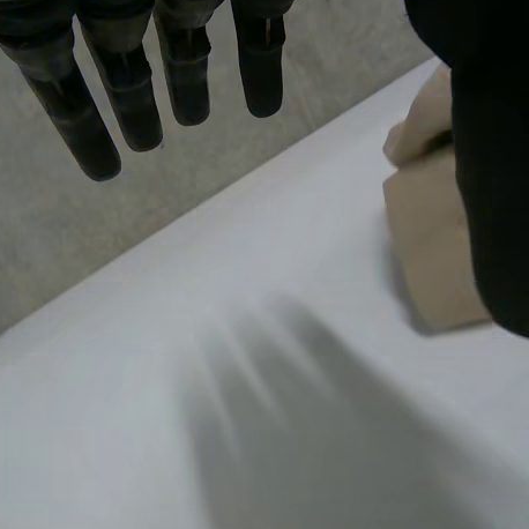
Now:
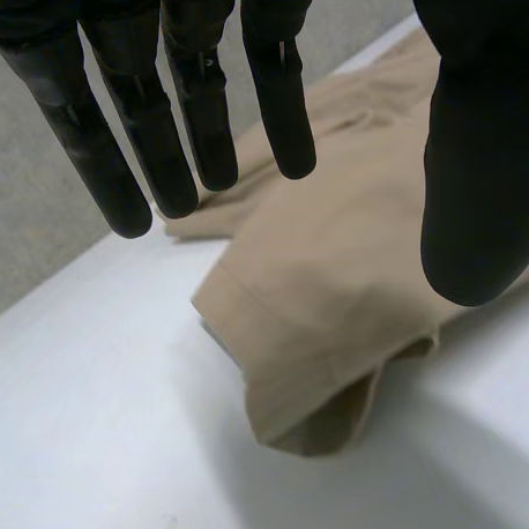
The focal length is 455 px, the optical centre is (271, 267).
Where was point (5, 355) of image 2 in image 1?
[99, 318]
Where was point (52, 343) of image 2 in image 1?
[159, 308]
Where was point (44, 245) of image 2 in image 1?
[134, 210]
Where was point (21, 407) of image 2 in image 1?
[134, 373]
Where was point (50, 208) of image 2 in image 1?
[144, 171]
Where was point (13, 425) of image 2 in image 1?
[127, 393]
